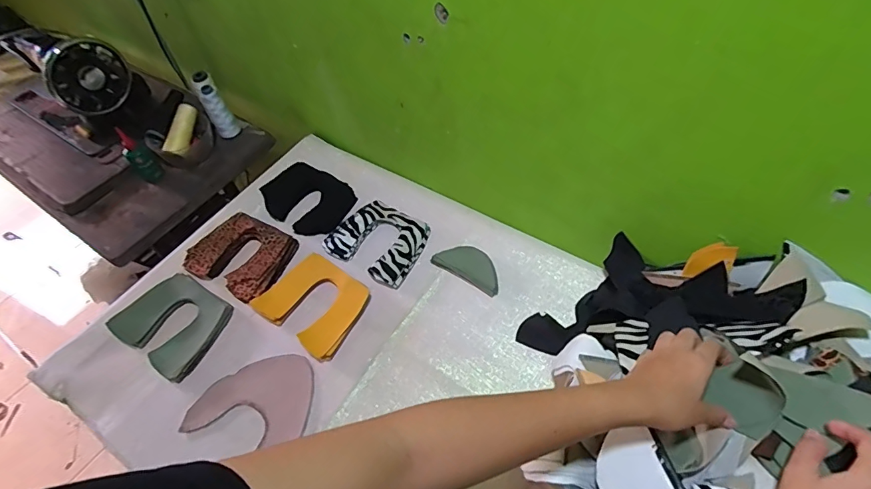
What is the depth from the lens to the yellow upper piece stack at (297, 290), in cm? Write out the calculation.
Edge pixels: (255, 298), (331, 358)
True size across the line of sight ≈ 14.8 cm
Apparent size = √((331 - 255)² + (358 - 298)²) = 97 px
Focal length ≈ 460 px
Distance = focal length × true size / apparent size = 460 × 14.8 / 97 = 70.2 cm
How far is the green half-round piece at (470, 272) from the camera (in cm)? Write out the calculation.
Edge pixels: (432, 255), (498, 293)
True size across the line of sight ≈ 11.9 cm
Apparent size = √((498 - 432)² + (293 - 255)²) = 76 px
Distance = focal length × true size / apparent size = 460 × 11.9 / 76 = 72.0 cm
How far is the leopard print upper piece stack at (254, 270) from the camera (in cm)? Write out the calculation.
Edge pixels: (201, 238), (277, 279)
True size across the line of sight ≈ 14.5 cm
Apparent size = √((277 - 201)² + (279 - 238)²) = 86 px
Distance = focal length × true size / apparent size = 460 × 14.5 / 86 = 77.6 cm
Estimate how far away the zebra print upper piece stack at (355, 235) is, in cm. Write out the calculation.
Edge pixels: (342, 220), (416, 262)
True size across the line of sight ≈ 14.1 cm
Apparent size = √((416 - 342)² + (262 - 220)²) = 85 px
Distance = focal length × true size / apparent size = 460 × 14.1 / 85 = 76.3 cm
